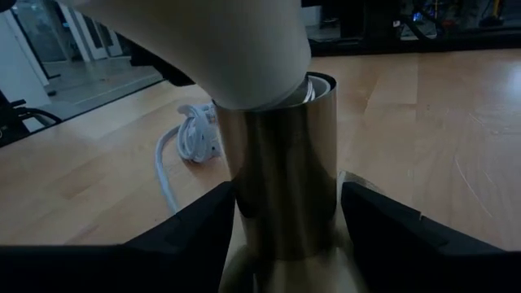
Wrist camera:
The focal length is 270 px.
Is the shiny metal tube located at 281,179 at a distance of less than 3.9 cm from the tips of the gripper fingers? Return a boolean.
true
